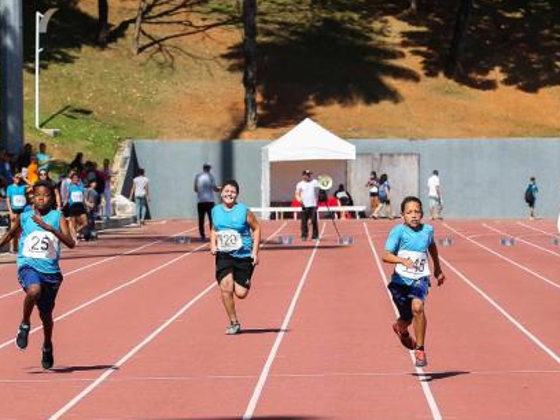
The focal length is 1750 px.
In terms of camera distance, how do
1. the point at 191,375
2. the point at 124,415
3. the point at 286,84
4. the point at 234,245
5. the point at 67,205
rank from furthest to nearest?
the point at 286,84 → the point at 67,205 → the point at 234,245 → the point at 191,375 → the point at 124,415

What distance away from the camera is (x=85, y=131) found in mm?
65453

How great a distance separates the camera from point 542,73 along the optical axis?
251 feet

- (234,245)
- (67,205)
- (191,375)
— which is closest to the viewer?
(191,375)

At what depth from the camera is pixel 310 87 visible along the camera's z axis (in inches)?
2831

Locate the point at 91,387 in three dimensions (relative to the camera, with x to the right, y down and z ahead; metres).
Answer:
(-1.71, 1.62, 16.06)

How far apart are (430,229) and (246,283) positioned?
5098mm

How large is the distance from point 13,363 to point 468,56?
6064 centimetres

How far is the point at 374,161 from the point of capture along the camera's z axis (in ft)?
208

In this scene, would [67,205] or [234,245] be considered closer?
[234,245]

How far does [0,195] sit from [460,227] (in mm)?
16669

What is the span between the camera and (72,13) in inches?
2982

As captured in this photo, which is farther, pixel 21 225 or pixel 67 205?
pixel 67 205

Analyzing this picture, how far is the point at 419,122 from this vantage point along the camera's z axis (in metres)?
69.5

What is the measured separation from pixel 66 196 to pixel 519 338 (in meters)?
24.9

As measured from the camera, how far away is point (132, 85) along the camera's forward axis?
7061 cm

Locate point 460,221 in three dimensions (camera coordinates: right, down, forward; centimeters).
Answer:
(630, 41, 6101)

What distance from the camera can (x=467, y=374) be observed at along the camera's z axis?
16.9 meters

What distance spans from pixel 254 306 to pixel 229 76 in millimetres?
48246

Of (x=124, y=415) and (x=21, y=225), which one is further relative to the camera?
(x=21, y=225)

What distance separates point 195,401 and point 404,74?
5981 cm

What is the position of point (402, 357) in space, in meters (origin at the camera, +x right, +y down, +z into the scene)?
(1.29, 1.55, 18.40)

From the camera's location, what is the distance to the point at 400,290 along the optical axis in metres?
15.9
